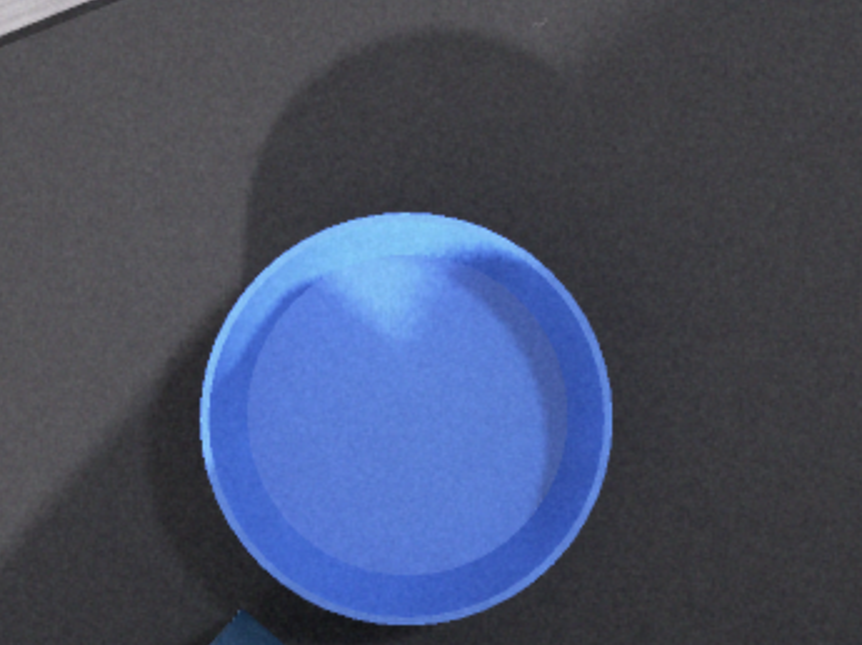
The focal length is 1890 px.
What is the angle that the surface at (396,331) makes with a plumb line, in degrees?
90°
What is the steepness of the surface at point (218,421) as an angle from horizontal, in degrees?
76°
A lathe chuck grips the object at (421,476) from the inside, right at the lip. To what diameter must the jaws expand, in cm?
5cm
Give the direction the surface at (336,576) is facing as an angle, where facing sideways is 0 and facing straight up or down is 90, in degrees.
20°
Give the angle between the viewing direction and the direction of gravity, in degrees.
0°
